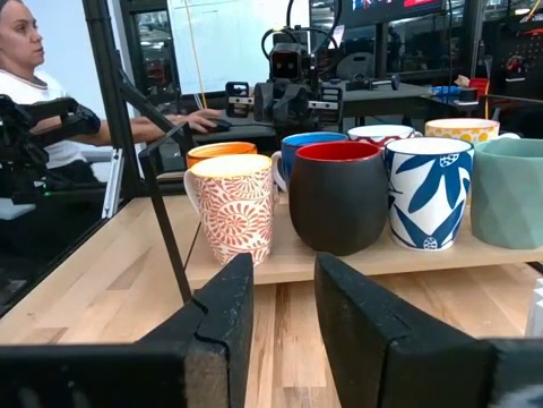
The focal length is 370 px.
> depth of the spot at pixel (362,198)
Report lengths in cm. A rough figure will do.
36 centimetres, roughly.
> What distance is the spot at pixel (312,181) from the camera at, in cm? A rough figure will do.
Estimated at 36 centimetres.
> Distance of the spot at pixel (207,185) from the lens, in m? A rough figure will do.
Roughly 0.34 metres.
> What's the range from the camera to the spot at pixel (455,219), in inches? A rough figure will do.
Estimated at 15 inches.
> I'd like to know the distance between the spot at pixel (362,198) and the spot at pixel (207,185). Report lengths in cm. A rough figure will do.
About 15 centimetres, straight-line.
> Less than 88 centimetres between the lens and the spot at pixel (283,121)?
yes
